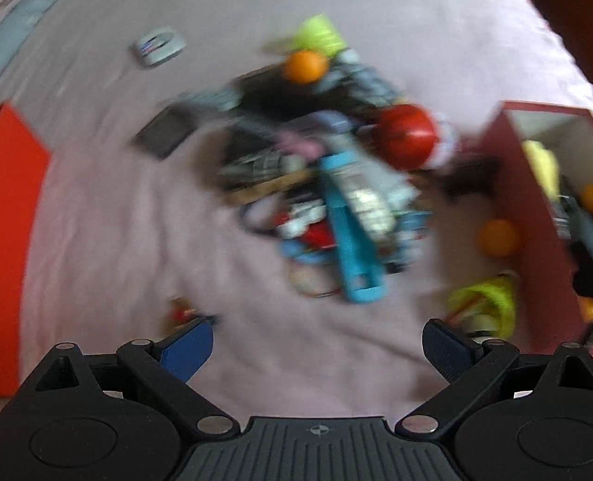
The distance from the camera to the spot at [515, 14] exceeds that to the spot at [564, 102] by 106 mm.
The Euclidean distance from the spot at [305, 148] to the spot at [387, 17] measures 345 mm.
The estimated distance from the spot at [199, 246] to the spot at [564, 102] is 613 mm.
In this image, the depth of the spot at [387, 17] is roughly 490 mm.
Of the two, the spot at [305, 148] and the spot at [241, 378], the farther is the spot at [305, 148].
The camera is separated from the spot at [254, 35] by 462 mm.
The photo places the spot at [199, 246] at a depth of 336 mm.
